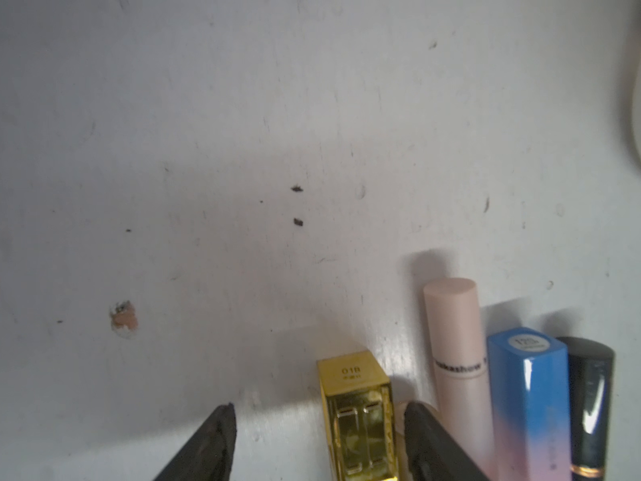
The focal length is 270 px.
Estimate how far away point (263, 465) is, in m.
0.114
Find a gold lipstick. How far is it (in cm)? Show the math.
Position in the image: (357, 416)
Opposite edges: (325, 421), (393, 414)
Apparent size = sqrt((393 - 325)^2 + (421 - 414)^2) = 68 px
Real size: about 2.4 cm
Distance from the camera = focal length * real size / apparent size = 270 * 2.4 / 68 = 9.5 cm
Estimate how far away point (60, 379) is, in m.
0.099
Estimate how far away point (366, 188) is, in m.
0.101
